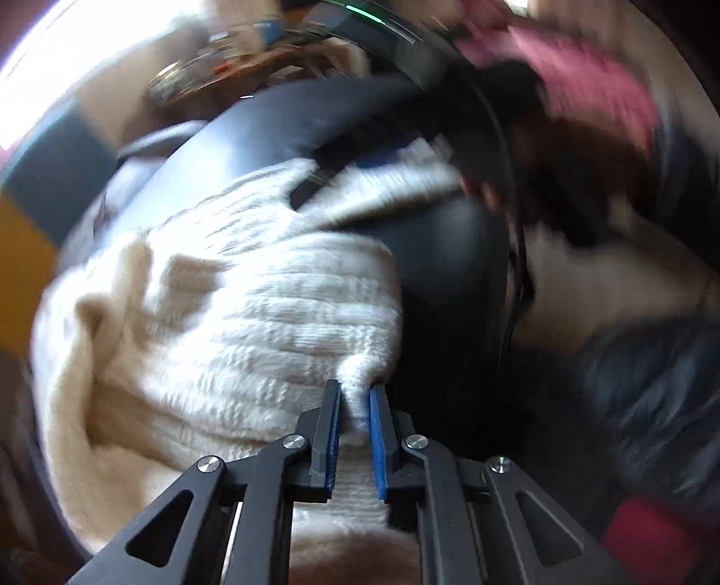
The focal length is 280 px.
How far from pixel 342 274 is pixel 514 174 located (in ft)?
0.43

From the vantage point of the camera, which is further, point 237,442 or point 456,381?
point 456,381

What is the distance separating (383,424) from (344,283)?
0.256ft

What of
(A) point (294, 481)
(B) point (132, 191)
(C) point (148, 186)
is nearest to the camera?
(A) point (294, 481)

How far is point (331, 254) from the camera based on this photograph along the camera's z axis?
0.15 meters

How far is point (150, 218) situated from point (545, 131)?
466mm

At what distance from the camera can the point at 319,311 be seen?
13.8 cm

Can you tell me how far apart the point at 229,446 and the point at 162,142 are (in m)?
0.89

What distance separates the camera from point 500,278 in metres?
0.20

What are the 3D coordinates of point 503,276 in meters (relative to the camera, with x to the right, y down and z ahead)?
(0.116, -0.029, 0.196)

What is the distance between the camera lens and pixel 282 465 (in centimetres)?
6.9

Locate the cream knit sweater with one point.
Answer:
[234, 324]

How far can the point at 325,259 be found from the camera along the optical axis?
151 millimetres

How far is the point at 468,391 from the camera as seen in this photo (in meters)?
0.16

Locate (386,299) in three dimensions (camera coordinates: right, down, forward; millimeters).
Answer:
(16, -7, 144)

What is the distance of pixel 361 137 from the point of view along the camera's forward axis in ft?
0.43

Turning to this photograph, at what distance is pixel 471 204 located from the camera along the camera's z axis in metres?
0.23

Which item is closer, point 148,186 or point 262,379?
point 262,379
